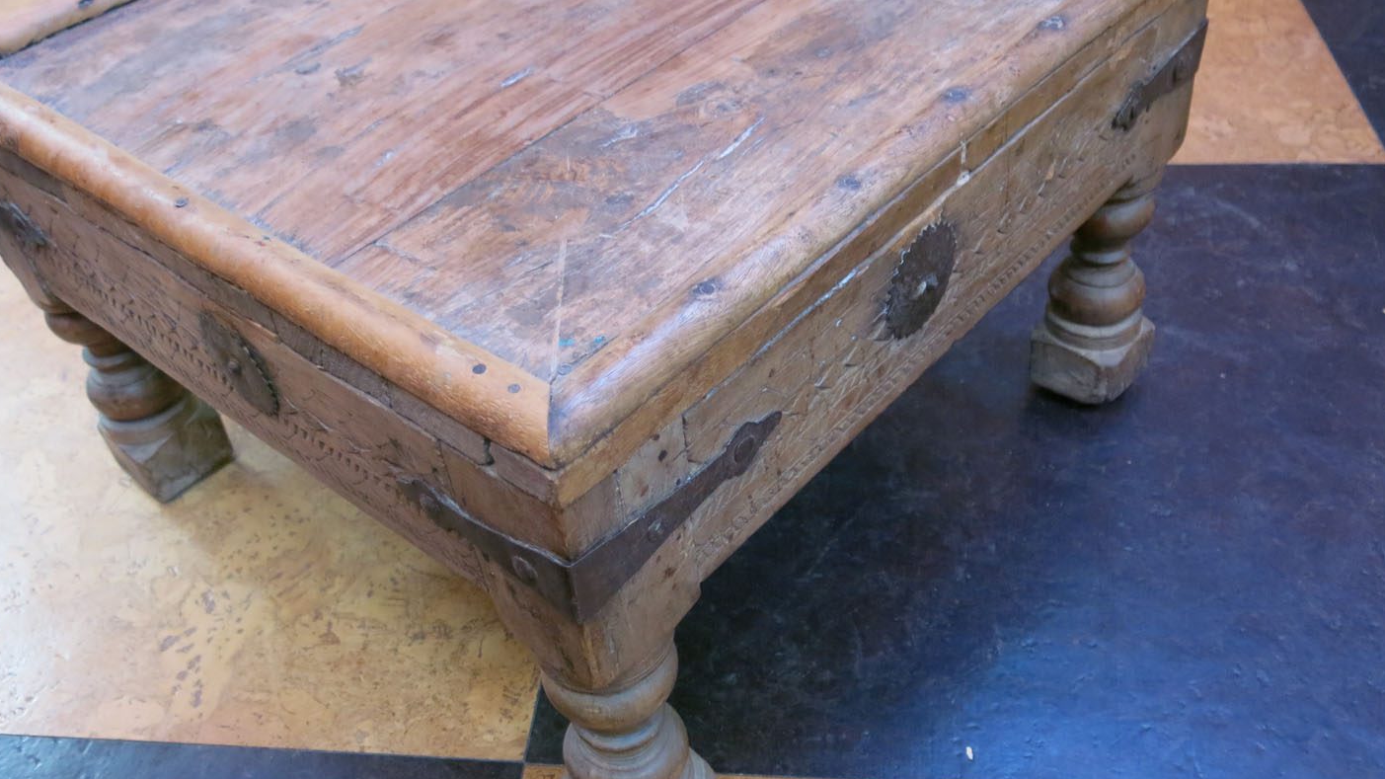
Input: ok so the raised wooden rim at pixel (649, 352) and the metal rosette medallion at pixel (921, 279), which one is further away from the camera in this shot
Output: the metal rosette medallion
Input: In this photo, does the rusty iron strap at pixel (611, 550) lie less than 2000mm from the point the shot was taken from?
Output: yes
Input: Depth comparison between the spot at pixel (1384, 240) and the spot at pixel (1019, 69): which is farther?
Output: the spot at pixel (1384, 240)
